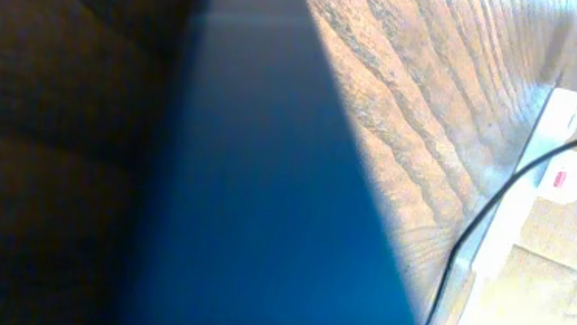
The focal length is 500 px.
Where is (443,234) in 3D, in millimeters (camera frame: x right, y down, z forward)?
(94, 45, 318)

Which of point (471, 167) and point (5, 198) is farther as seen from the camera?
point (471, 167)

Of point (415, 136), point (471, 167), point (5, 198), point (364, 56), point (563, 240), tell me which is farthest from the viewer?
point (563, 240)

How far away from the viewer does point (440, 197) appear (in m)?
0.264

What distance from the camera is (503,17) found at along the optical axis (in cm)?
22.9

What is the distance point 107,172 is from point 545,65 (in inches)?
16.53

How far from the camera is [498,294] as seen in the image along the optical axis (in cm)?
93.9

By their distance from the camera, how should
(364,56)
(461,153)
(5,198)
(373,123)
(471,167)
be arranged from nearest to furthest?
(5,198) → (364,56) → (373,123) → (461,153) → (471,167)

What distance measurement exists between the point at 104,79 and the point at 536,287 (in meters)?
0.994

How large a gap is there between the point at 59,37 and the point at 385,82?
100 mm

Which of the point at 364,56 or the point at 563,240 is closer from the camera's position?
the point at 364,56

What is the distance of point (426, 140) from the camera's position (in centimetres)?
19.7

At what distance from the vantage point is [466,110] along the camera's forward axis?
0.775 feet

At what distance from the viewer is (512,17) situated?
0.244 meters

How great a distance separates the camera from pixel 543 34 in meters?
0.340

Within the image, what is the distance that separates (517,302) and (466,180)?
72.5 cm

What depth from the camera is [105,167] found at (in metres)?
0.065

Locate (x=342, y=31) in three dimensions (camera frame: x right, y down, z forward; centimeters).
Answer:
(1.1, -2.7, 10.7)

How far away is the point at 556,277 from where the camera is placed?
0.901m

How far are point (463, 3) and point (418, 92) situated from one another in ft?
0.107

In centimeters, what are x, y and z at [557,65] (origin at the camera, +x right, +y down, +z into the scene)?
(24.4, -8.7, 49.2)

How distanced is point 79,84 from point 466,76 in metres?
0.183

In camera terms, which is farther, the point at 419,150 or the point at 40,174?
the point at 419,150
